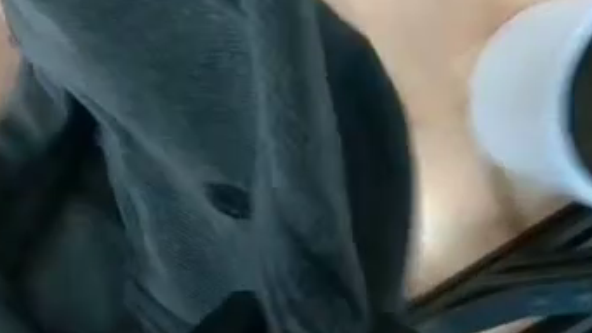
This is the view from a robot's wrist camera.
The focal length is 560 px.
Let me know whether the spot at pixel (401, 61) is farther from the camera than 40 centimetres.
nope

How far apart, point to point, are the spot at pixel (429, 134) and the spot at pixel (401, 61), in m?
0.041 metres

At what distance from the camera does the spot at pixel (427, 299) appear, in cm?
31.5 centimetres

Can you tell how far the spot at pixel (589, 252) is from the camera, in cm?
27.8 centimetres

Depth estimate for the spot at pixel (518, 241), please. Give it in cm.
31.8 centimetres

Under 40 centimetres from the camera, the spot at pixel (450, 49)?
yep

